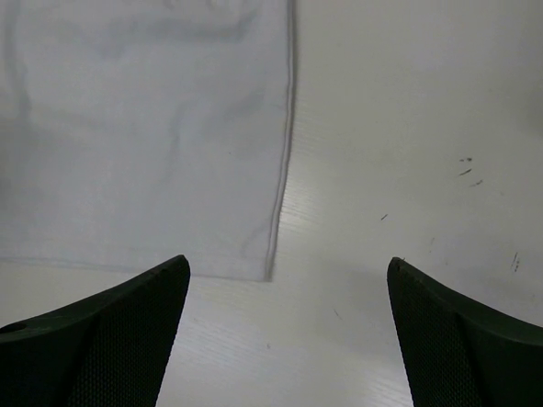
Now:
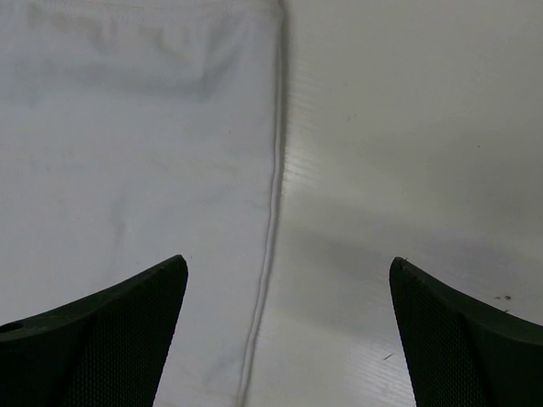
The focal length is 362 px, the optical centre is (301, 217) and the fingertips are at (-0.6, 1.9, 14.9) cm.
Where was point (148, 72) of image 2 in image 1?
[200, 24]
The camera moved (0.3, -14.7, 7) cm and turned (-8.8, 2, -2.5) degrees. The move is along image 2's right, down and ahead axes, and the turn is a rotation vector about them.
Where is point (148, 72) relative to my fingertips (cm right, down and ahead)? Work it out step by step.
Same point in image 1: (200, 24)
Lens distortion: small
With the camera's turn undone = (200, 24) rotated by (8.8, -2, 2.5) degrees = (186, -62)
Disparity in y = -62 - 72 = -134 px
Pixels from centre = -62 - 217 = -279 px
Depth = (focal length * move down - pixels from centre * move ahead) / disparity = (362 * (-14.7) - (-279) * 7) / (-134) = (-5321.4 - (-1953)) / (-134) = -3368.4 / (-134) = 25.1 cm
Right of the camera ~ -10.7 cm
Down from the camera ~ -10.2 cm
From the fingertips = (right, down, depth) - fingertips = (-10.7, -10.2, 25.1) - (-0.6, 1.9, 14.9) = (-10.1, -12.1, 10.2) cm
Between the fingers? no
